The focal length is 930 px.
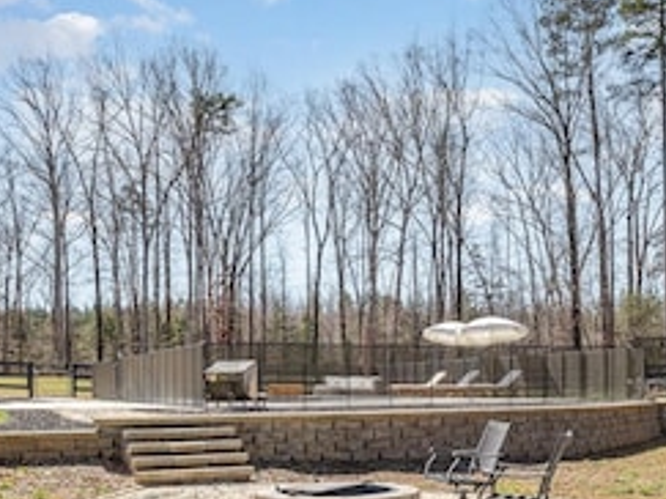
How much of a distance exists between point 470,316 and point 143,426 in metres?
31.4

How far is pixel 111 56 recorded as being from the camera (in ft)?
143

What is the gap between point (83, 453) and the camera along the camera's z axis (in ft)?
40.8

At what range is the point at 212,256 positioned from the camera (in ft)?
143

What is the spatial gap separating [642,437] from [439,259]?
25745mm

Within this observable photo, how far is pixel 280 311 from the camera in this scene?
5121 cm

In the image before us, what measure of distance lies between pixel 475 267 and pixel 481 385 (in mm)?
22995

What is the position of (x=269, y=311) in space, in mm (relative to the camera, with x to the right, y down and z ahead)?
(-3362, 3612, 53298)

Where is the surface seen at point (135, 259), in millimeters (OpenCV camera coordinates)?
(-8855, 628, 44778)

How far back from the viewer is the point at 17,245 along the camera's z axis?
4925 centimetres

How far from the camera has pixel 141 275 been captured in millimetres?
43765

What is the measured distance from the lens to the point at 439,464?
45.2 ft

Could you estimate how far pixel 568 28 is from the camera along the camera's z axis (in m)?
33.8

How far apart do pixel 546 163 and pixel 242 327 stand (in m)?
18.4

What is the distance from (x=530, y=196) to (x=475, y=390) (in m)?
25.5

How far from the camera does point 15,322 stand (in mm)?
51693

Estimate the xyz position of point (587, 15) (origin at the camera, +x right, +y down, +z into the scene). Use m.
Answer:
(9.23, -8.32, 33.52)
